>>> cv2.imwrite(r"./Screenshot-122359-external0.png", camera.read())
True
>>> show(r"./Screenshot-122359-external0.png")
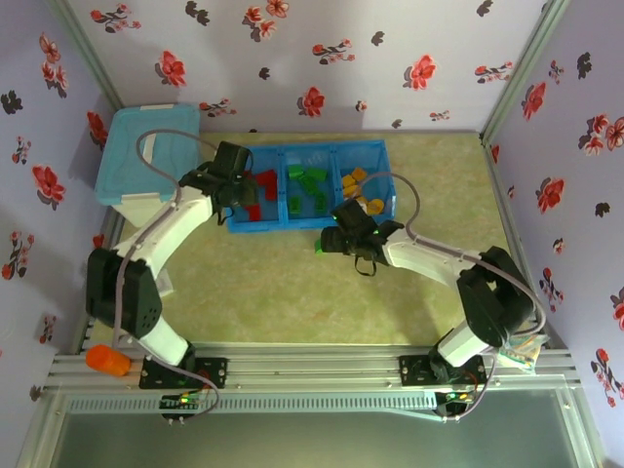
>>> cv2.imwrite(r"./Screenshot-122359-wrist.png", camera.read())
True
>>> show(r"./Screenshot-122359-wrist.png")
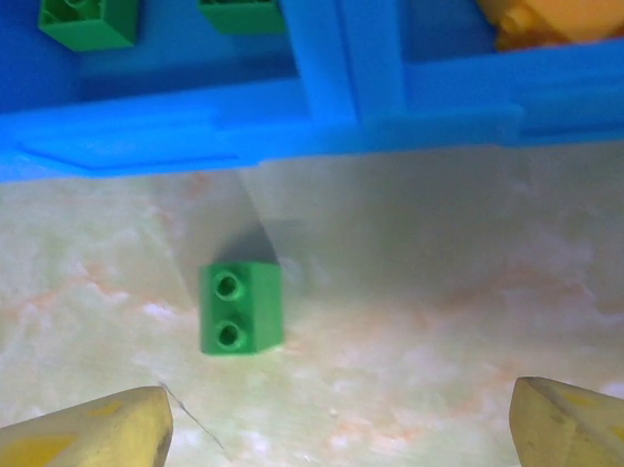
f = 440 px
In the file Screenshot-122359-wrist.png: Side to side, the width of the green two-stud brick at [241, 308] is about 0.03 meters.
